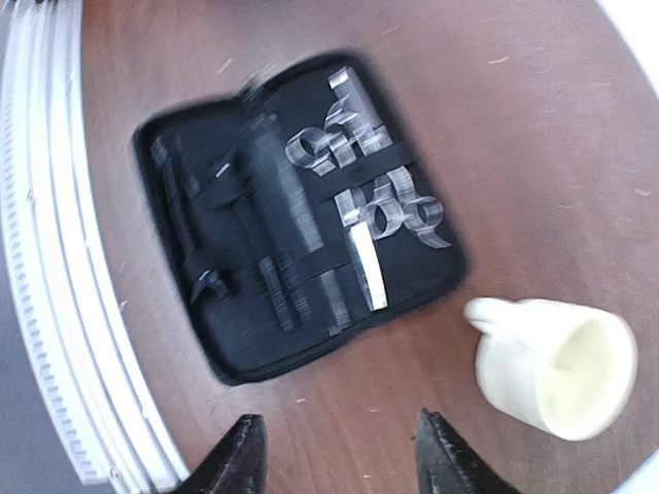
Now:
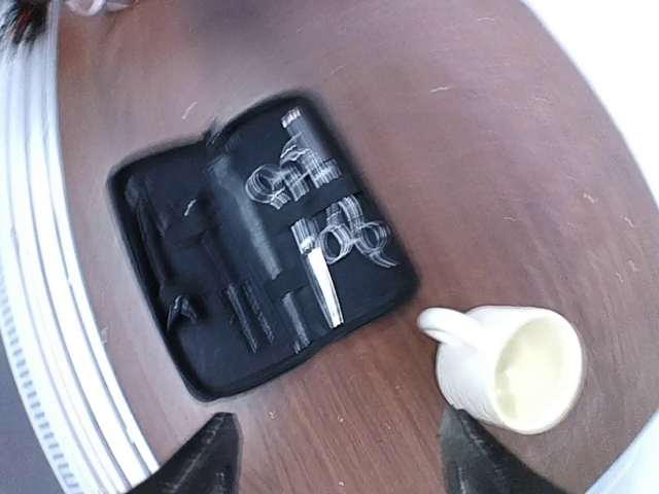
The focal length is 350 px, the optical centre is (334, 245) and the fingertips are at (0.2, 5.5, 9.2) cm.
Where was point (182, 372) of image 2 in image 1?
[206, 352]
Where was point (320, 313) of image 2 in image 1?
[361, 294]
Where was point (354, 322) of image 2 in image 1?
[397, 307]
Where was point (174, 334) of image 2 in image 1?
[198, 309]
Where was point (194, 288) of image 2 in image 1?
[224, 261]
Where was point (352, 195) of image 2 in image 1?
[403, 166]
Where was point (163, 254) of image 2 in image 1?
[191, 220]
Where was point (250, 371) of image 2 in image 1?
[281, 354]
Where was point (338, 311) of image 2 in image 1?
[381, 293]
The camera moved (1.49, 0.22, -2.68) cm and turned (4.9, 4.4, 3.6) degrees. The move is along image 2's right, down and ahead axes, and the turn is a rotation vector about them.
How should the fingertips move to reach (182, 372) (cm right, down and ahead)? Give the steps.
Same point in image 1: (206, 352)
Lens distortion: too large to triangulate
Depth ≈ 23.4 cm
Right of the camera ≈ -11.4 cm
Down from the camera ≈ 9.6 cm
From the fingertips = (right, down, depth) − fingertips = (-11.4, 9.6, 23.4) − (0.2, 5.5, 9.2) = (-11.6, 4.1, 14.2) cm
Is that point where the fingertips would close? no
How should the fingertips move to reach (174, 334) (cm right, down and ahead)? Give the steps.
Same point in image 1: (198, 309)
Lens distortion: too large to triangulate
Depth ≈ 24.2 cm
Right of the camera ≈ -12.2 cm
Down from the camera ≈ 6.9 cm
From the fingertips = (right, down, depth) − fingertips = (-12.2, 6.9, 24.2) − (0.2, 5.5, 9.2) = (-12.4, 1.4, 15.0) cm
Is that point where the fingertips would close? no
